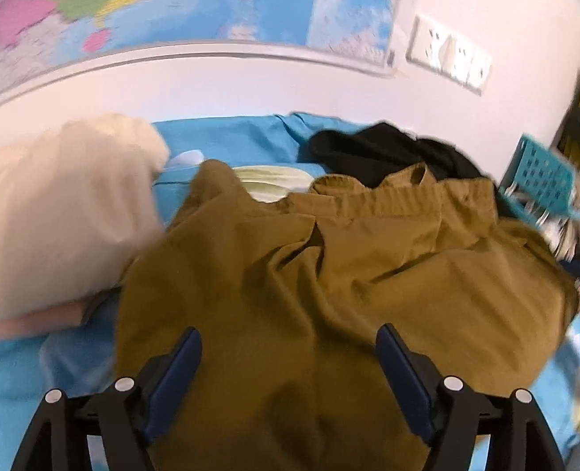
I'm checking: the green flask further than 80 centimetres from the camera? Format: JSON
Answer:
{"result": null}
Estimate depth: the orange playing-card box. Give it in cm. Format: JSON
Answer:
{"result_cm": null}
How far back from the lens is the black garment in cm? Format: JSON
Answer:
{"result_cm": 34.0}
